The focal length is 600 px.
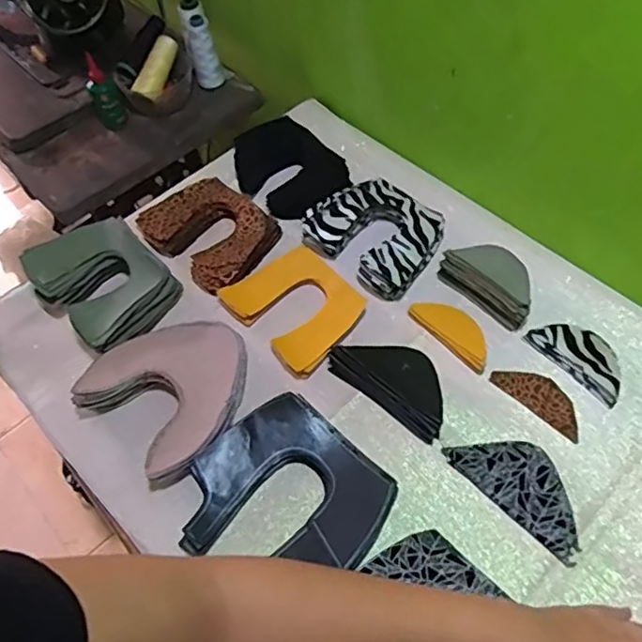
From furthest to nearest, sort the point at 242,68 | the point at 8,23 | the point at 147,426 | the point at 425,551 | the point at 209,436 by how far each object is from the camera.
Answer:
the point at 8,23 → the point at 242,68 → the point at 147,426 → the point at 209,436 → the point at 425,551

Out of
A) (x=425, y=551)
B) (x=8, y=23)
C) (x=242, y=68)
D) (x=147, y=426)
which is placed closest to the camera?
(x=425, y=551)

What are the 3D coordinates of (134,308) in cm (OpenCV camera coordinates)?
(-22.2, -1.5, 72.1)

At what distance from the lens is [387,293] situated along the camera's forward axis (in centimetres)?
73.3

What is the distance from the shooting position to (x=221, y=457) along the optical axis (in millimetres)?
623

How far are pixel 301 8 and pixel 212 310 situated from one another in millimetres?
484

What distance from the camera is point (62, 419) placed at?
71.2 centimetres

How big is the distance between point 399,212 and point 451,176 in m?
0.121

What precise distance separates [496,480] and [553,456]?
72mm

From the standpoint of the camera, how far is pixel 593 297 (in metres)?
0.736

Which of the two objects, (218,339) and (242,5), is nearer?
(218,339)

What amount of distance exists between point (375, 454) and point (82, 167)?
675 mm

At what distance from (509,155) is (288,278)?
0.312 m

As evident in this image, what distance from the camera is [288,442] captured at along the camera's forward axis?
629mm

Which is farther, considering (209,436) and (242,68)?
(242,68)

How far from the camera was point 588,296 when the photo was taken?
737mm

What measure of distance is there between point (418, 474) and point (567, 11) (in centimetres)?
48.0

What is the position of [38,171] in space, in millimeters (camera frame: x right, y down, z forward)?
(-453, -240, 967)

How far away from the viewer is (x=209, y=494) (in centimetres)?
60.8

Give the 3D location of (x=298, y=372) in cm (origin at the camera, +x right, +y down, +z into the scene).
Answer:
(-2.5, 5.8, 68.5)

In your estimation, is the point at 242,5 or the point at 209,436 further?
the point at 242,5

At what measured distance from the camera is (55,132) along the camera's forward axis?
0.984m

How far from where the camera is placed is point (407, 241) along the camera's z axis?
741 millimetres
